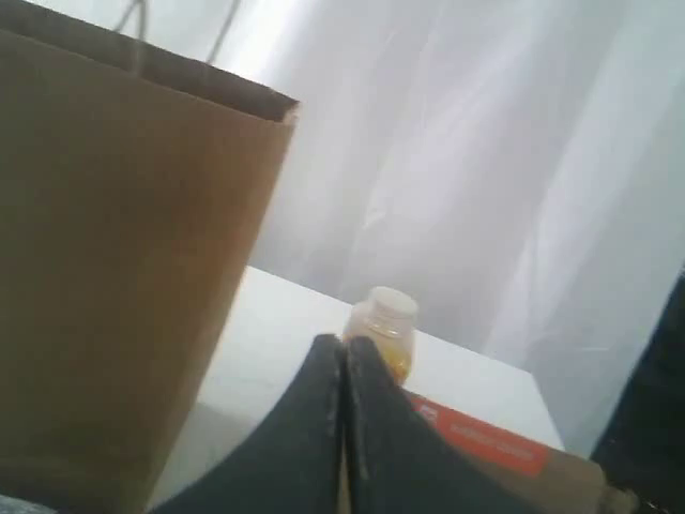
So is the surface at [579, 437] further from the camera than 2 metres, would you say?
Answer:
no
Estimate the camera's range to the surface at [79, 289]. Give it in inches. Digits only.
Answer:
9.7
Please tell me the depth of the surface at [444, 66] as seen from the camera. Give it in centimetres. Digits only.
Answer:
72.9
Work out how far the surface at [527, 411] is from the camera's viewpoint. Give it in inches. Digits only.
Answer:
25.8
